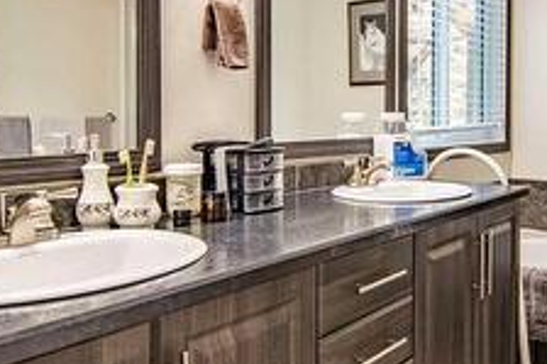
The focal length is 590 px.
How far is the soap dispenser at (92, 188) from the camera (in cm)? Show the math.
Edge pixels: (97, 134), (88, 229)
True size ≈ 20.7 cm
Size in pixels = √((97 - 88)² + (229 - 134)²) = 95 px
Distance from the camera = focal length × true size / size in pixels = 590 × 20.7 / 95 = 128.6 cm
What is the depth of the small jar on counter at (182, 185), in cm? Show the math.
Edge pixels: (193, 161), (193, 216)
True size ≈ 13.2 cm
Size in pixels = 216 - 161 = 55 px
Distance from the camera = focal length × true size / size in pixels = 590 × 13.2 / 55 = 141.6 cm
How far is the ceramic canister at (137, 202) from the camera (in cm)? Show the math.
Edge pixels: (112, 210), (162, 210)
True size ≈ 11.0 cm
Size in pixels = 162 - 112 = 50 px
Distance from the camera = focal length × true size / size in pixels = 590 × 11.0 / 50 = 129.8 cm
